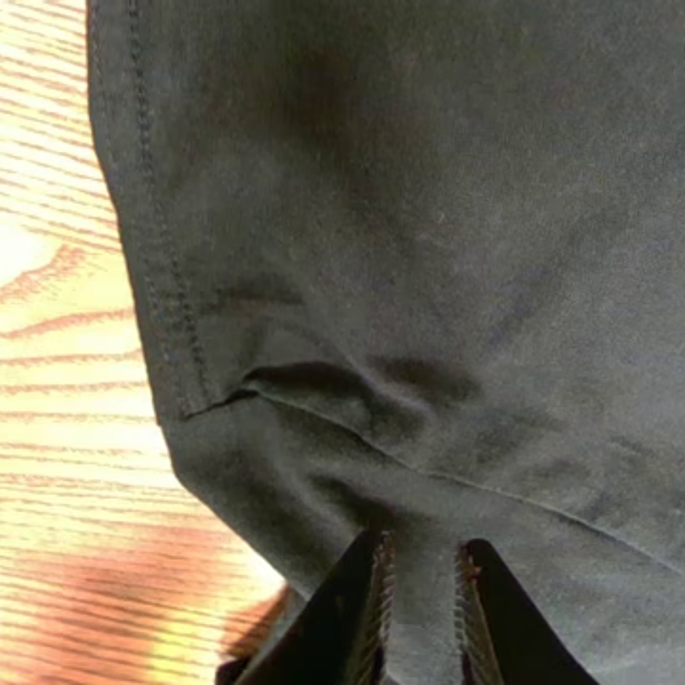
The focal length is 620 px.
The black fabric at pixel (581,257) sideways from the fingers: how far? Round it. right: 4 centimetres
Approach-axis distance from fingertips to the black fabric at pixel (581,257), please. Round it. 7 centimetres
As the gripper's camera sees it, which way, up or down, to aim at the black fabric at pixel (581,257)? up
